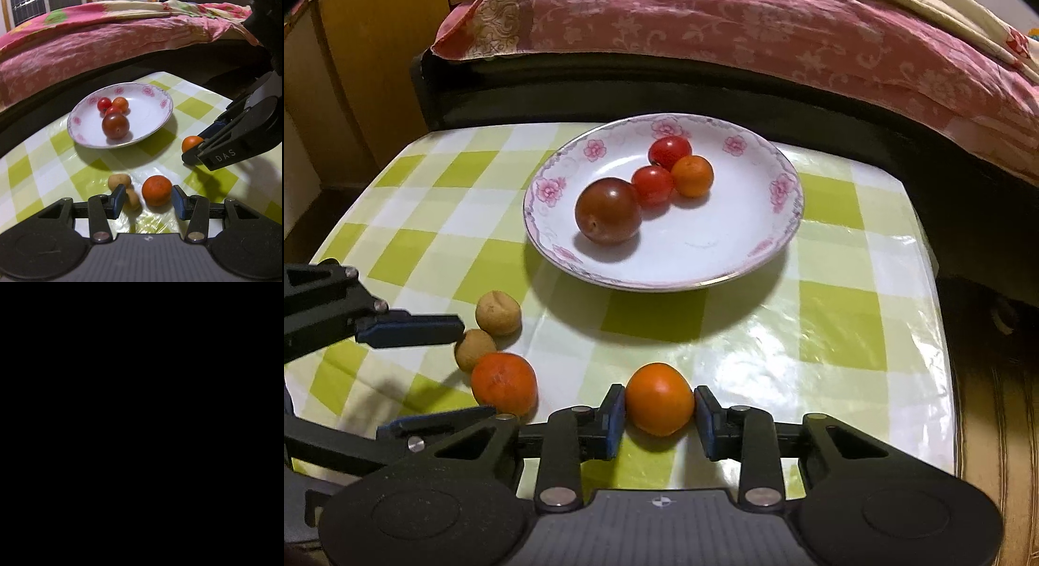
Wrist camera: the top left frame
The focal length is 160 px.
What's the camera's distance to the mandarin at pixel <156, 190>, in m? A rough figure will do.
It's about 0.16 metres away.
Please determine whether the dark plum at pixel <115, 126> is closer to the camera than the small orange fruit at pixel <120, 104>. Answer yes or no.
Yes.
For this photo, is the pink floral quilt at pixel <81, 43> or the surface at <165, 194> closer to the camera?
the surface at <165, 194>
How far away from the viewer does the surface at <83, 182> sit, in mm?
I'd say 208 millimetres.
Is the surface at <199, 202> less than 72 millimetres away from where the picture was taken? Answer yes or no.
No.
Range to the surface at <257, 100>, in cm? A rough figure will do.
The depth is 11 centimetres.
